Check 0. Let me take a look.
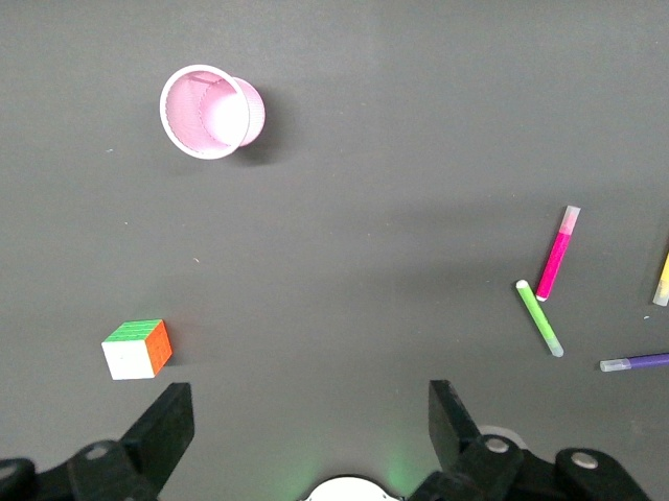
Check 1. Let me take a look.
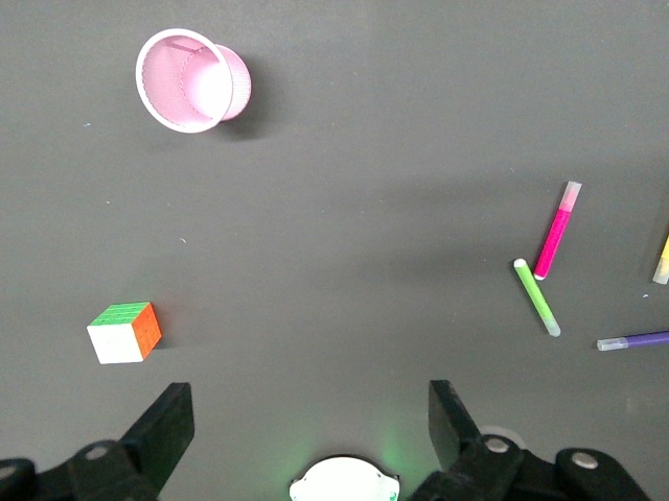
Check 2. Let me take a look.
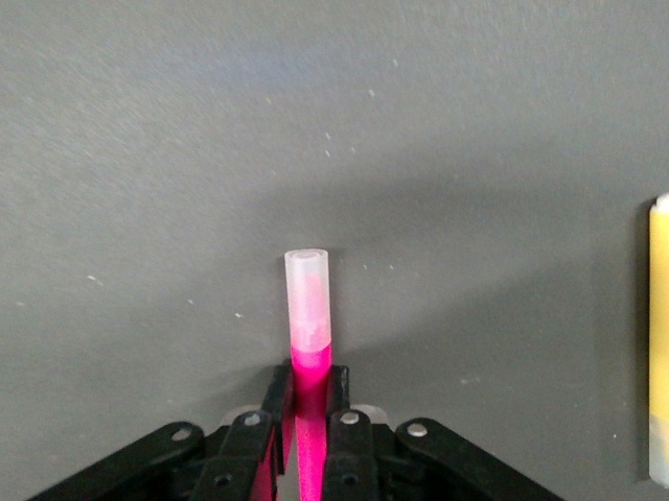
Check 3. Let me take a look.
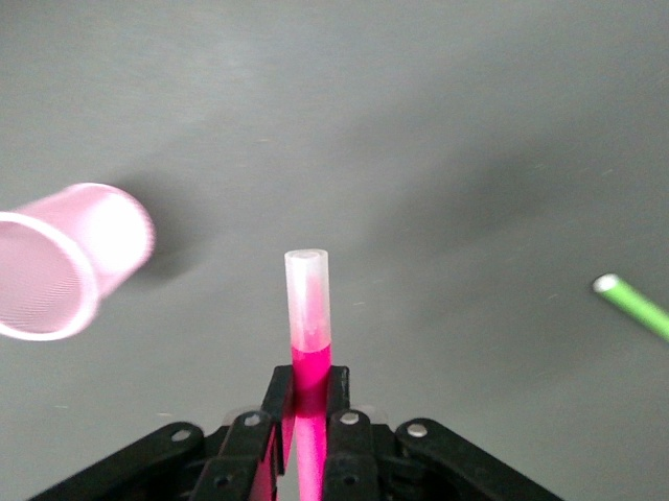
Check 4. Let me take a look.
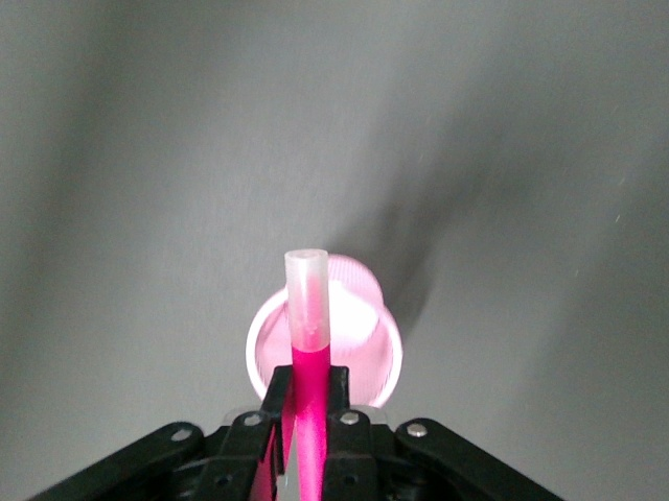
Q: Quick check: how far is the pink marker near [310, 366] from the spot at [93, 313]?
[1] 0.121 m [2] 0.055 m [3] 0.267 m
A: 3
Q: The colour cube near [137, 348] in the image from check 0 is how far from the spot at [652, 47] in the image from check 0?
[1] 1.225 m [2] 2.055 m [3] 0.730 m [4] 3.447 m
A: 3
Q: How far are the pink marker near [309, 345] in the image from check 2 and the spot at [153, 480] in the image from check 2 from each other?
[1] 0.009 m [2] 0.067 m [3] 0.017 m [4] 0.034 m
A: 2
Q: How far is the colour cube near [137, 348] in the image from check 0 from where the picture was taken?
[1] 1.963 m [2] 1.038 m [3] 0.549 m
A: 3
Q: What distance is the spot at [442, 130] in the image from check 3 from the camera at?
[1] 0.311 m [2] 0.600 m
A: 1
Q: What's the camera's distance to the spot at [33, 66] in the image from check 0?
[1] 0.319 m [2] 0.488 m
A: 2
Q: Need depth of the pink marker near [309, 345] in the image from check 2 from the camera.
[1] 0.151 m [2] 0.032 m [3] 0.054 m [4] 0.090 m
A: 1
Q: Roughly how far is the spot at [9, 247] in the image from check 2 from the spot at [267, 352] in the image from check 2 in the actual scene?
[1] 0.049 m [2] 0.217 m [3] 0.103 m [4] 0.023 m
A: 3
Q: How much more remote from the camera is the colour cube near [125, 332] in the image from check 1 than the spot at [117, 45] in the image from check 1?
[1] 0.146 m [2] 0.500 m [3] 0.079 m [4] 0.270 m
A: 3
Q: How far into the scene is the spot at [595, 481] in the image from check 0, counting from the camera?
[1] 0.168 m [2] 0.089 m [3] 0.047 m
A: 2
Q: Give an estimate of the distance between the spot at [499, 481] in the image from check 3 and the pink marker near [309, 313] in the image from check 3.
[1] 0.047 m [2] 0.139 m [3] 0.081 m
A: 3
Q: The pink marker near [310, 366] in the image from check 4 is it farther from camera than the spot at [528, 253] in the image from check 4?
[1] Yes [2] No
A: 2
